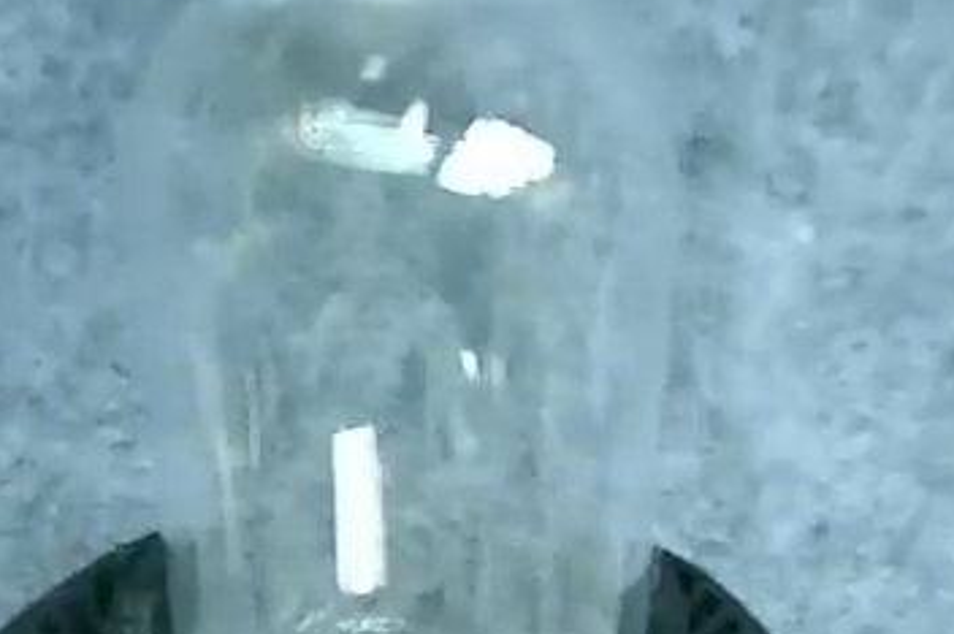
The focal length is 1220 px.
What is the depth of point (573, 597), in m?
0.121
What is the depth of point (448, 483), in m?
0.116
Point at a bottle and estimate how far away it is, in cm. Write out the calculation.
Pixel: (397, 150)
Endpoints: (144, 346), (665, 346)
Size in the image = 665 - 144 = 521 px
True size ≈ 5.0 cm
Depth = focal length · true size / size in the image = 1220 · 5.0 / 521 = 11.7 cm
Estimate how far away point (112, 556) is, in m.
0.124
